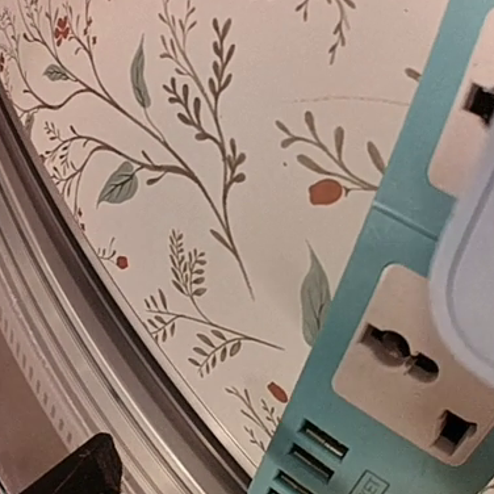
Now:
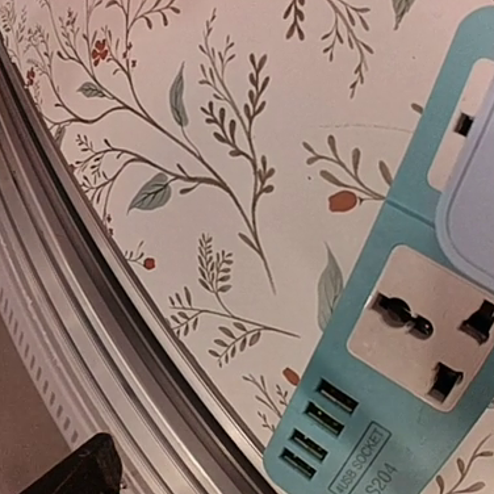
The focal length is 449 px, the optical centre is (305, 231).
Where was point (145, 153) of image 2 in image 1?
[109, 139]
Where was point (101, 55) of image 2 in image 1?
[63, 34]
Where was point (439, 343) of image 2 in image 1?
[446, 387]
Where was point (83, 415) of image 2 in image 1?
[74, 418]
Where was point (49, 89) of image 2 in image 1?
[17, 75]
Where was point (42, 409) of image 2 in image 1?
[38, 407]
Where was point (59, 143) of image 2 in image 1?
[29, 133]
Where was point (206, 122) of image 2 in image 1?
[170, 102]
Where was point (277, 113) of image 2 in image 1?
[246, 87]
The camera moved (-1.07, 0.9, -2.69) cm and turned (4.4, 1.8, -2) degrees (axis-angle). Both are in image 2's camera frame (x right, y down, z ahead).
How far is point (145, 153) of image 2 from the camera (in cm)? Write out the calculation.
In image 1: (109, 139)
Lens distortion: too large to triangulate
Depth ≈ 19.9 cm
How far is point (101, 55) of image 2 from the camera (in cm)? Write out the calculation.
In image 1: (63, 34)
Lens distortion: too large to triangulate
Depth ≈ 21.5 cm
